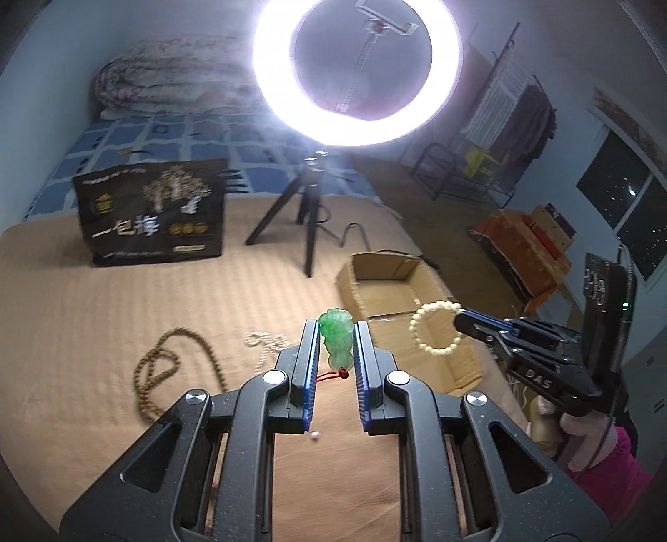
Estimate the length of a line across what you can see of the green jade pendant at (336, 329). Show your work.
Physical size ≈ 2.9 cm
Edges: (333, 308), (342, 367)
Size in pixels = √((342 − 333)² + (367 − 308)²) = 60 px
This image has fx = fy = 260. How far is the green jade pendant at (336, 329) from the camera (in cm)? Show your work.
Distance from the camera = focal length × physical size ÷ size in pixels = 260 × 2.9 ÷ 60 = 12.6 cm
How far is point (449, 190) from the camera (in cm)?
209.9
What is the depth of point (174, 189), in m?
0.291
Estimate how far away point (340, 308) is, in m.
0.413
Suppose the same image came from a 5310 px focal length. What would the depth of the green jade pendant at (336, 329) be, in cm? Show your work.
Distance from the camera = focal length × physical size ÷ size in pixels = 5310 × 2.9 ÷ 60 = 256.6 cm
